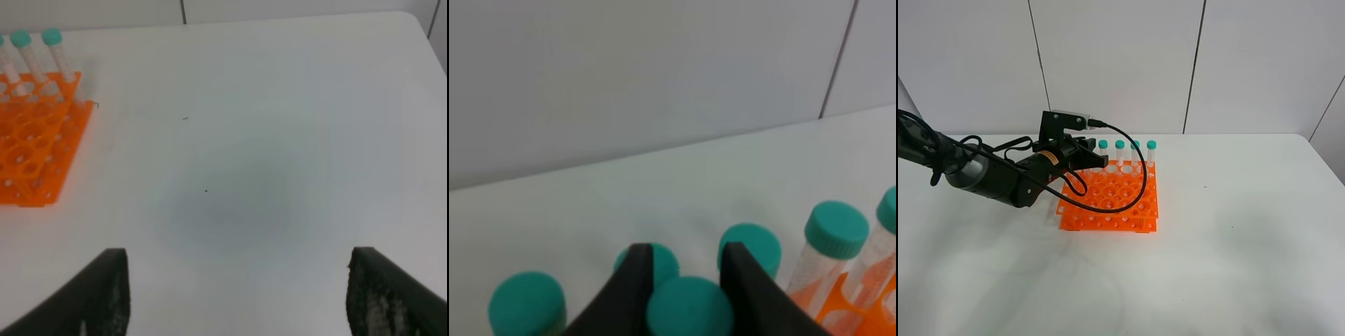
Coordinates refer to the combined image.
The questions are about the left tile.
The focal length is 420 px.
To be in line with the rack at (35, 155), the fingertips should slide nineteen centimetres left.
The along-axis distance from the fingertips to the rack at (35, 155) works out to thirty-two centimetres.
